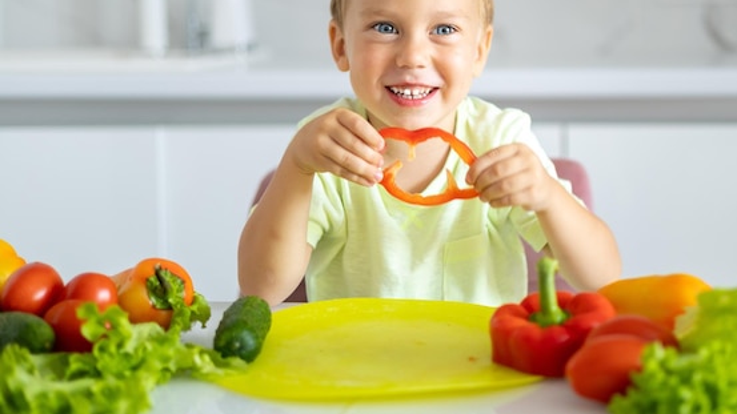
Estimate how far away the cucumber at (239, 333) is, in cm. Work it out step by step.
Endpoints: (254, 296), (229, 357)
Actual span ≈ 5.4 cm
Apparent span = √((254 − 229)² + (357 − 296)²) = 66 px
Focal length ≈ 1210 px
Distance = focal length × actual span / apparent span = 1210 × 5.4 / 66 = 99.0 cm
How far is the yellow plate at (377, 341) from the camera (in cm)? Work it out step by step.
Endpoints: (217, 378), (540, 378)
Actual span ≈ 27.0 cm
Apparent span = 540 − 217 = 323 px
Distance = focal length × actual span / apparent span = 1210 × 27.0 / 323 = 101.1 cm
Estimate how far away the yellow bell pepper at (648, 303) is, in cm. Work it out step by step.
Endpoints: (601, 294), (710, 286)
Actual span ≈ 8.8 cm
Apparent span = √((710 − 601)² + (294 − 286)²) = 109 px
Distance = focal length × actual span / apparent span = 1210 × 8.8 / 109 = 97.7 cm
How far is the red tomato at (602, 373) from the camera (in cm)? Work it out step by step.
Endpoints: (566, 367), (641, 367)
Actual span ≈ 5.3 cm
Apparent span = 641 − 566 = 75 px
Distance = focal length × actual span / apparent span = 1210 × 5.3 / 75 = 85.5 cm
